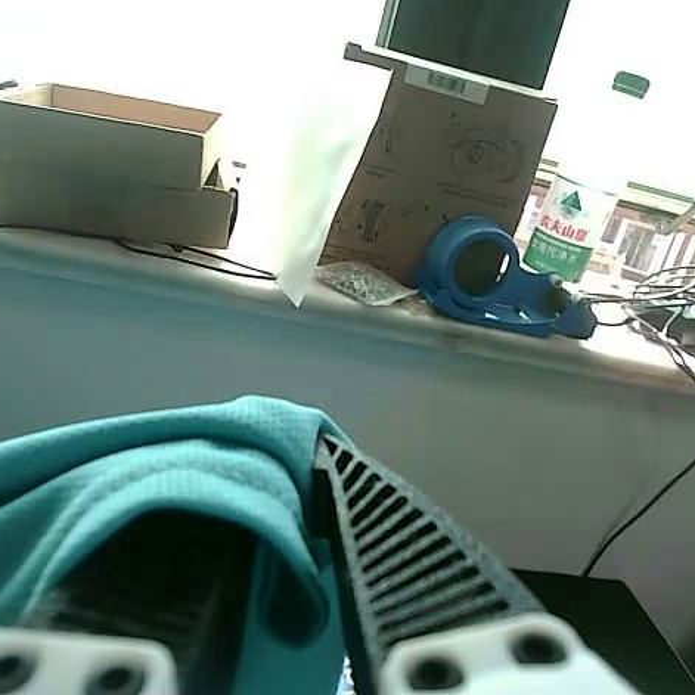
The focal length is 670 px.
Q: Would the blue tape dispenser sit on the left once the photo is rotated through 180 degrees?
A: yes
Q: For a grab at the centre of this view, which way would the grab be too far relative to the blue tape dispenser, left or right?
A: left
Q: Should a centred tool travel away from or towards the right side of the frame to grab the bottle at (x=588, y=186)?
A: towards
